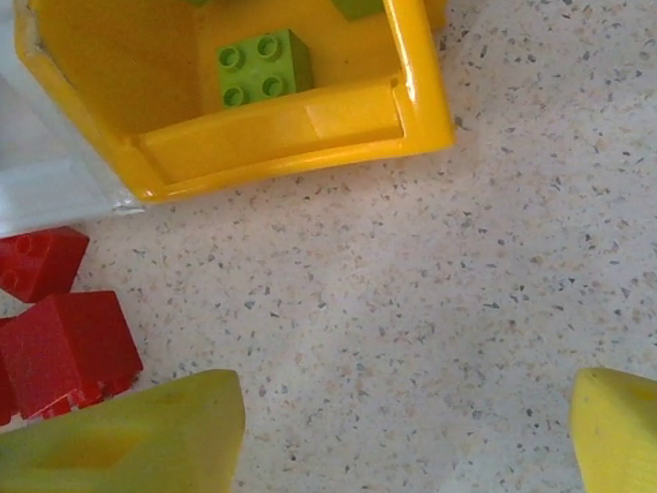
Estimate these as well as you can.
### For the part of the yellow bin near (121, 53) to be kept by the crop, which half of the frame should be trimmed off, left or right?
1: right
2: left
1

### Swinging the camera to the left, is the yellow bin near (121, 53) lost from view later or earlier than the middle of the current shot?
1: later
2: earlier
1

